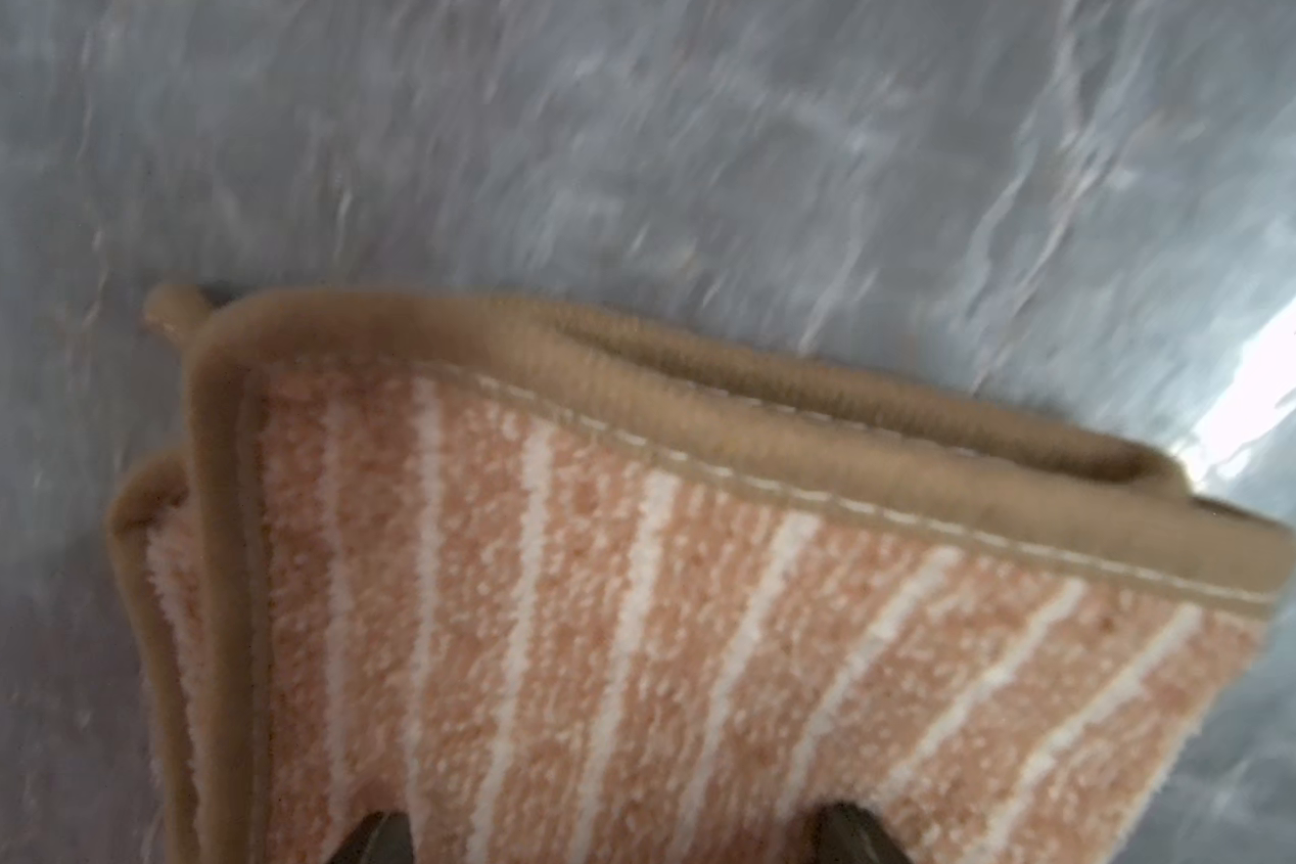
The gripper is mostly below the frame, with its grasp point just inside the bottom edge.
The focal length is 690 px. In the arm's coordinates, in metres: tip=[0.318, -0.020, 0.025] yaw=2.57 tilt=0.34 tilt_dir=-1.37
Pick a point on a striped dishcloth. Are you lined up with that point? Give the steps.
Striped dishcloth: at (701, 691)
Spot straight below the gripper: (620, 824)
Gap right in the picture ≈ 0.011 m
Gap up in the picture ≈ 0.021 m
Picture right, in the arm's axes = (cos(yaw), sin(yaw)) = (cos(2.57), sin(2.57)) = (-0.841, 0.541)
Picture up, in the arm's axes = (-sin(yaw), cos(yaw)) = (-0.541, -0.841)
Move = gap right * picture right + gap up * picture up = 0.011 * (-0.841, 0.541) + 0.021 * (-0.541, -0.841) = (-0.021, -0.012) m
Target = tip + move = (0.318, -0.020) + (-0.021, -0.012) = (0.297, -0.032) m
Distance to move = sqrt((-0.021)^2 + (-0.012)^2) = 0.024 m
Lined up (within 0.02 m)? 0.024 >= 0.02, so no
